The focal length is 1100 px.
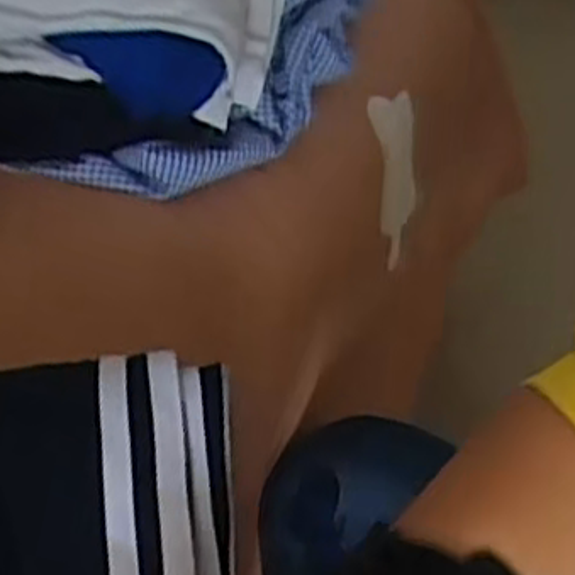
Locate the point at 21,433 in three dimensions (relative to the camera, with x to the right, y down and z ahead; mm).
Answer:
(-97, 54, 411)

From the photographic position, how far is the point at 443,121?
995 millimetres

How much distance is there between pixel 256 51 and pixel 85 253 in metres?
0.134

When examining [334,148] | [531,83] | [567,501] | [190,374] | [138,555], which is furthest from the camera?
[531,83]

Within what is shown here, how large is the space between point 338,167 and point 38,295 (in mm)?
196

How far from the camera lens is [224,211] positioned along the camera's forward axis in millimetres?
561

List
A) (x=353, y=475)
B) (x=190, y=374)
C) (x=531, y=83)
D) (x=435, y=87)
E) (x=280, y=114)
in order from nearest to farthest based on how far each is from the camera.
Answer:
1. (x=190, y=374)
2. (x=353, y=475)
3. (x=280, y=114)
4. (x=435, y=87)
5. (x=531, y=83)

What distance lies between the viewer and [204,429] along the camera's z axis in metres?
0.426

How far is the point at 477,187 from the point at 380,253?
0.415 metres

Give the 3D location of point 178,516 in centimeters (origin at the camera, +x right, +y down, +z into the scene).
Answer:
(-3.9, 8.3, 40.2)

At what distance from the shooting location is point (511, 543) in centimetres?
32.7

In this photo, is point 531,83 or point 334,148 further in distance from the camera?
point 531,83

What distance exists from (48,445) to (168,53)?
8.16 inches

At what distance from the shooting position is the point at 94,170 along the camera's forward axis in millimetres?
563

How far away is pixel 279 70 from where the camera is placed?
0.596 m

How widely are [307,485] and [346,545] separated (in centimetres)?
3.6

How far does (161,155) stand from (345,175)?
15.2 cm

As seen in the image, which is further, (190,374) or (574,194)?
(574,194)

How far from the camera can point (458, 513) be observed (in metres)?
0.336

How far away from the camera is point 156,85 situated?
53.6cm

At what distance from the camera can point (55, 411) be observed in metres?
0.415

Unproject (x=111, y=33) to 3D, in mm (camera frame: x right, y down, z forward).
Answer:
(-82, -119, 525)

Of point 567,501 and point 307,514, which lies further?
point 307,514
